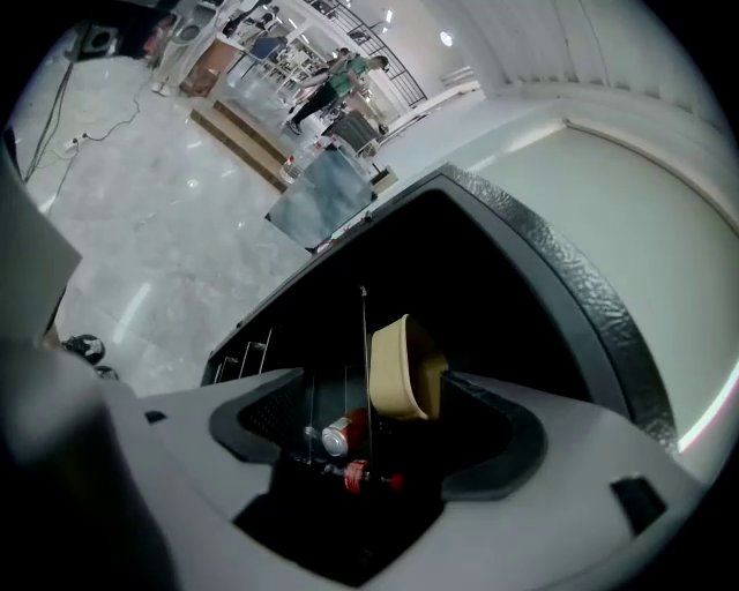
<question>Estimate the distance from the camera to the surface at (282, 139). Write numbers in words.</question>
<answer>one hundred sixty-five centimetres</answer>
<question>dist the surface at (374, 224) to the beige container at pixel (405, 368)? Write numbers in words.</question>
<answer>fifteen centimetres</answer>
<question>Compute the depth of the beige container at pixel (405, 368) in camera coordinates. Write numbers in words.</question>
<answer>fifteen centimetres</answer>
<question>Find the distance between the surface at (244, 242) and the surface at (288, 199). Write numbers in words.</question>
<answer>forty-eight centimetres</answer>
